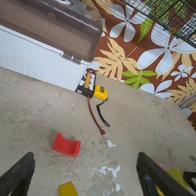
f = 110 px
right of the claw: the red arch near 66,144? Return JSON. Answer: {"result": false}
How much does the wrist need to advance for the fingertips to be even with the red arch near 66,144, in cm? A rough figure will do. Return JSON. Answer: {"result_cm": 13}
